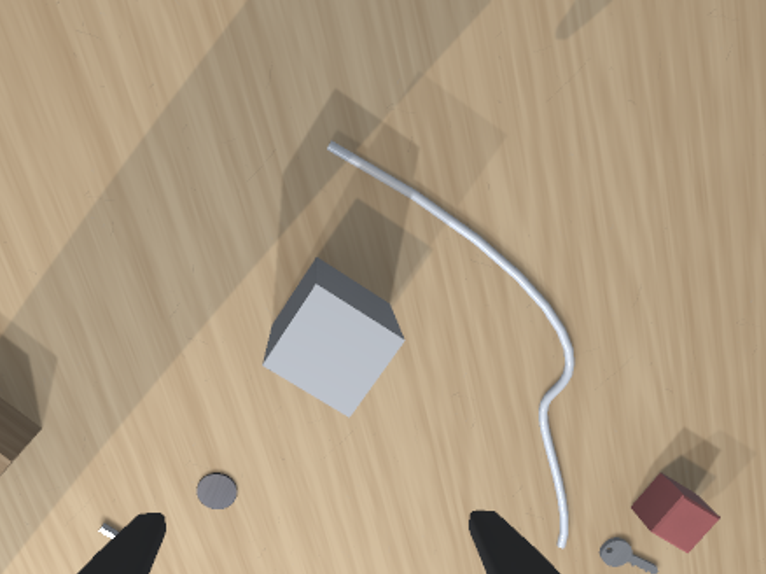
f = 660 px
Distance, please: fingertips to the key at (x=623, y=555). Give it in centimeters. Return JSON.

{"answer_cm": 33.8}

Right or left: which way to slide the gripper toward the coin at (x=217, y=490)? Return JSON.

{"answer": "left"}

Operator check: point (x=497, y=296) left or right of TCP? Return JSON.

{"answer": "right"}

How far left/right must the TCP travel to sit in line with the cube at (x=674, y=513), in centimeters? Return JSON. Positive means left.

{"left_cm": -19.5}

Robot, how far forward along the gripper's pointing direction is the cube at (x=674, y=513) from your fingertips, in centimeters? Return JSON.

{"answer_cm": 20.6}

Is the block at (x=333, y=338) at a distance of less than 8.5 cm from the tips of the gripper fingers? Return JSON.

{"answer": false}

